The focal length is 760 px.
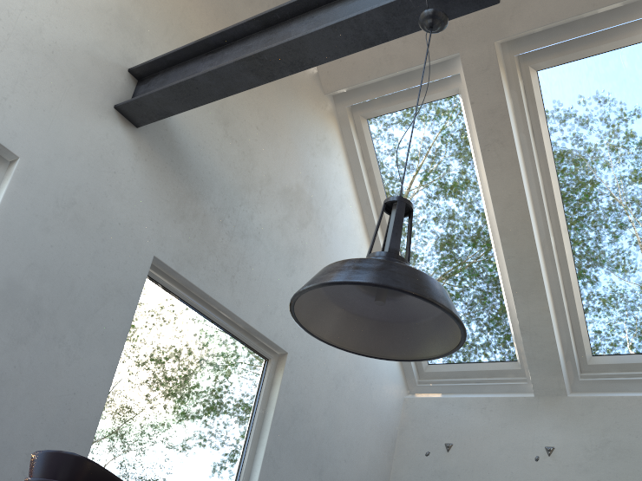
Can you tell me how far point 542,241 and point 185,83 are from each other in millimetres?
2127

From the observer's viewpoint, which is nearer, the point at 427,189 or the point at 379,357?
the point at 379,357

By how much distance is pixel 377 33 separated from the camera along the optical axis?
2.50 metres

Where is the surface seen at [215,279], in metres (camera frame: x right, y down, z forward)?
(-0.48, 0.18, 3.45)

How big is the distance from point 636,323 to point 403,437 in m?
1.46

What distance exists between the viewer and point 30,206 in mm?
2701

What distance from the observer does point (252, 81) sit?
2.81 metres

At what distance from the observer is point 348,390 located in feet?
13.8

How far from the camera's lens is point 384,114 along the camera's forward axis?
175 inches

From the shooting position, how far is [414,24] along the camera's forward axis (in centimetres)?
244

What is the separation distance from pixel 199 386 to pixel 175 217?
768 mm

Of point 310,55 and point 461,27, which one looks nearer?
point 310,55

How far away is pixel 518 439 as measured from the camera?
4152mm

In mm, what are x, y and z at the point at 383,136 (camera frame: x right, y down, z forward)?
(360, -592, 4502)

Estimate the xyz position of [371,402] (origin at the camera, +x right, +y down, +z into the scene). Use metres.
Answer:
(0.29, 0.95, 4.39)

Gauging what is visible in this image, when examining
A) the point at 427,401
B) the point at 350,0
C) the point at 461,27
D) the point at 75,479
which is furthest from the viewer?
the point at 427,401

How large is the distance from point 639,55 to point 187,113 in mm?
2095

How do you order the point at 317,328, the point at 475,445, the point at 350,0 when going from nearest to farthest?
the point at 317,328 < the point at 350,0 < the point at 475,445

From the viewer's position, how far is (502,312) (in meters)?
4.40

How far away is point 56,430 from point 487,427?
2.55 metres

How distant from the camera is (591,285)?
4.10 metres

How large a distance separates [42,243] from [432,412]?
2.68 m
